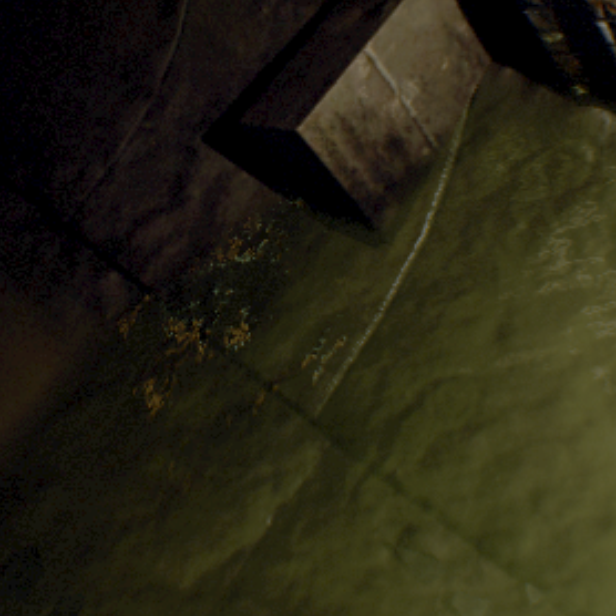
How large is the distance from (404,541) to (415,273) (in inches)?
32.4

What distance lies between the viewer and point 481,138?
8.10ft

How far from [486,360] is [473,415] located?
0.17 m

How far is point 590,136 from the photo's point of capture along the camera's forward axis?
86.3 inches

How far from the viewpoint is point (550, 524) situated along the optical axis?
1935 mm

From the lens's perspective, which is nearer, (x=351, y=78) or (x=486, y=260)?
(x=351, y=78)

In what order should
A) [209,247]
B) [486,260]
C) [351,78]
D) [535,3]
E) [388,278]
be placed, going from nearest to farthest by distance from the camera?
1. [535,3]
2. [351,78]
3. [486,260]
4. [388,278]
5. [209,247]

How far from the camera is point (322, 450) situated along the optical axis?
2.57 metres

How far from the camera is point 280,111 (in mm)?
2193

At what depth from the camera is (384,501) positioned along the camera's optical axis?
2.35 metres

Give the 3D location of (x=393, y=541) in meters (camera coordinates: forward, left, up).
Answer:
(2.27, -0.21, -0.63)

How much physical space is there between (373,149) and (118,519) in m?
1.56

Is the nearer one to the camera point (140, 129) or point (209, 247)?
point (209, 247)

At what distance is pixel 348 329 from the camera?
2.57 m

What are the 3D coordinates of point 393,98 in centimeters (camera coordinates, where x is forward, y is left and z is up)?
(226, -26, 67)

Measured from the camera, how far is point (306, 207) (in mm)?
2734

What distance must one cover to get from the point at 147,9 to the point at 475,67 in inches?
63.7

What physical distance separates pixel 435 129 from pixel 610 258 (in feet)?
2.14

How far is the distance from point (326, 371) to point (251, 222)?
652 mm

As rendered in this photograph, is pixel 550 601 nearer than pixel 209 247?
Yes

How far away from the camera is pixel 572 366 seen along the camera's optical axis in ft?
6.83

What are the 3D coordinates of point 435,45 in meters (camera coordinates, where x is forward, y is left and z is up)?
(2.30, -0.41, 0.86)

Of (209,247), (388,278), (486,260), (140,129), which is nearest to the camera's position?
(486,260)
